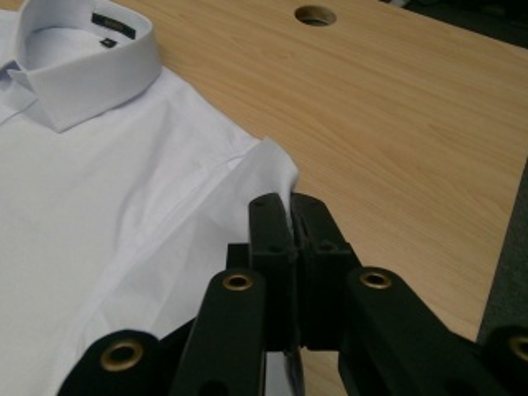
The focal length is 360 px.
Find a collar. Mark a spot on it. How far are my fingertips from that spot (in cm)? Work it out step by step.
Where the fingertips would meet: at (278, 218), depth: about 11.2 cm
Collar: at (84, 78), depth: about 28.5 cm
Forward = object depth - fingertip depth = 28.5 - 11.2 = 17.3 cm
Right of the fingertips: about -14.1 cm
Down from the fingertips: about -10.2 cm
Total distance = sqrt(forward^2 + right^2 + down^2) = sqrt(17.3^2 + (-14.1)^2 + (-10.2)^2) = 24.5 cm
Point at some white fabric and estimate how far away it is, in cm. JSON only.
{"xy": [70, 226], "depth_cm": 23.5}
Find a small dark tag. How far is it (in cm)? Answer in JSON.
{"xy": [98, 20], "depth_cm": 36.0}
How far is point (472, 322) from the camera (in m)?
0.21
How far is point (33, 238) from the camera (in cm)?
22.9
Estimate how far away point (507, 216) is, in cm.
26.0
